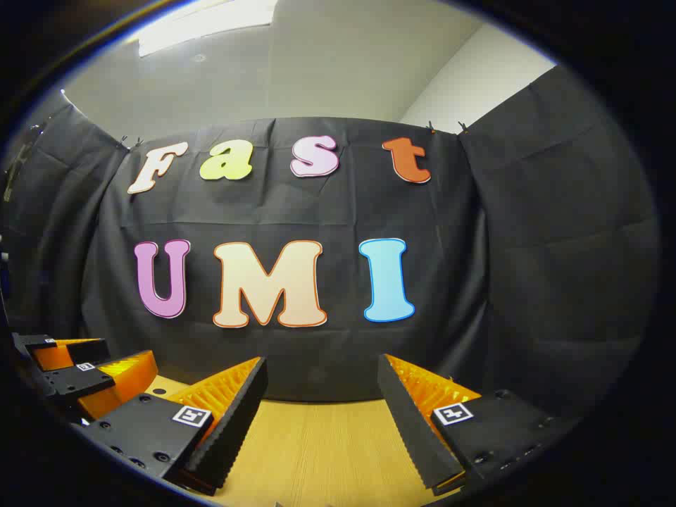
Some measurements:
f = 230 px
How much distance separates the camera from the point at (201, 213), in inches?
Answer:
28.5
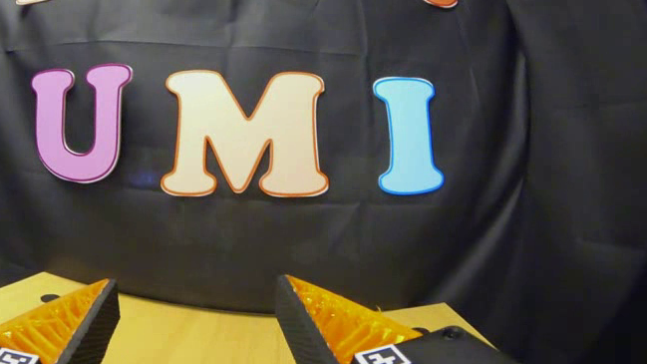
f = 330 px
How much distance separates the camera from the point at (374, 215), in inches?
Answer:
30.5
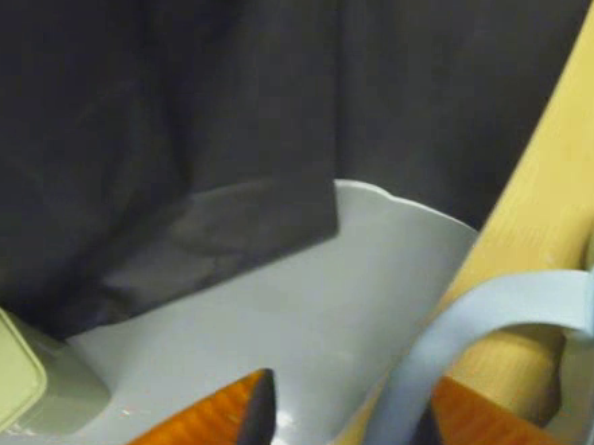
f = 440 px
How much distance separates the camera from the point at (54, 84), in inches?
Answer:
13.8
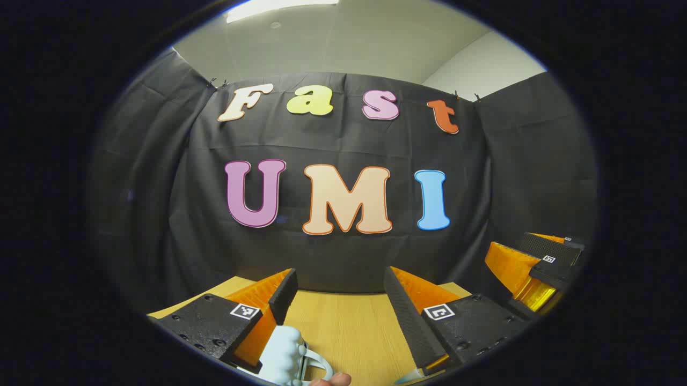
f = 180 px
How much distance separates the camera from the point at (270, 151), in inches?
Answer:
25.5
